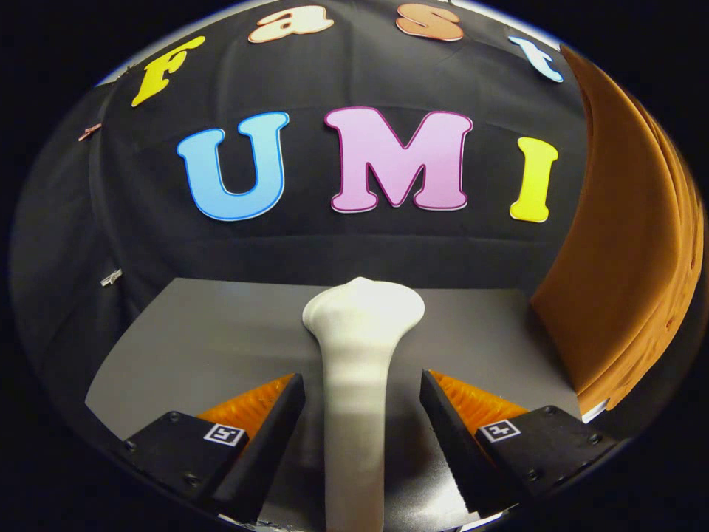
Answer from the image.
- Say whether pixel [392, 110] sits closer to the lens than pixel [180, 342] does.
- no
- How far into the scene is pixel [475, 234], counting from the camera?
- It's roughly 0.644 m from the lens.
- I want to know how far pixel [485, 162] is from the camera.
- It's roughly 0.520 m from the lens.
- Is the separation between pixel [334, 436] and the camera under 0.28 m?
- yes
